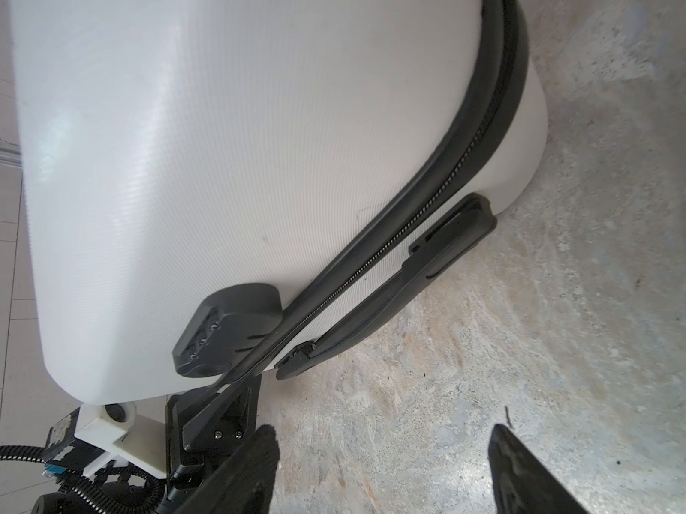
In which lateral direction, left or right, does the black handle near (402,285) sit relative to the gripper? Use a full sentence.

To reach the black handle near (402,285), the hand has to go right.

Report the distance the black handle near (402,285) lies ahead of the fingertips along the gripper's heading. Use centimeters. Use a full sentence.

The fingertips would draw even with the black handle near (402,285) after a forward move of 7.9 cm.

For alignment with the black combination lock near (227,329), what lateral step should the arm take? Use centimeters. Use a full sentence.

The TCP must translate sideways to align with the black combination lock near (227,329), by 5.8 cm to the left.

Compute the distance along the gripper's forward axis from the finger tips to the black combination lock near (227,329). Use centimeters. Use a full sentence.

Measured along the approach axis, the fingertips are short of the black combination lock near (227,329) by 3.5 cm.

